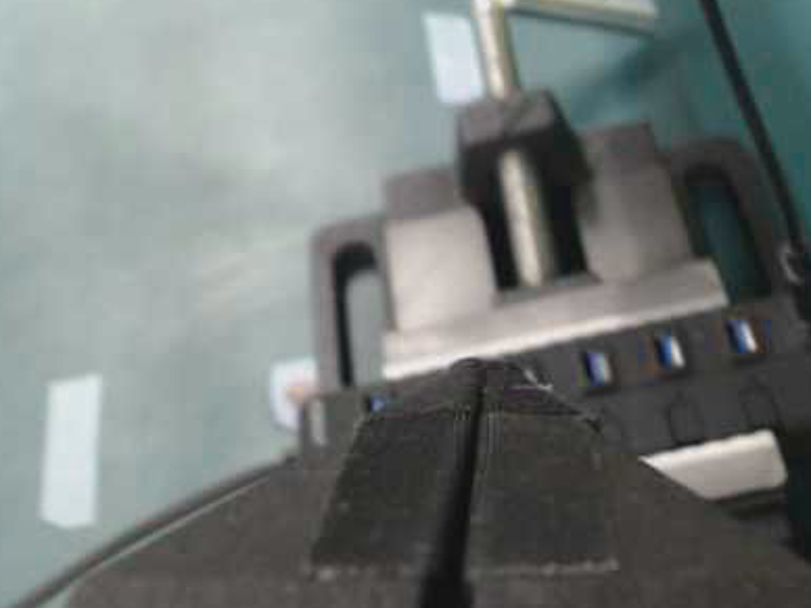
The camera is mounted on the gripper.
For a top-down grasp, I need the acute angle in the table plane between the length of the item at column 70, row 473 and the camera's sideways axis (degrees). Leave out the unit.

84

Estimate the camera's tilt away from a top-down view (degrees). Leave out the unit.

42

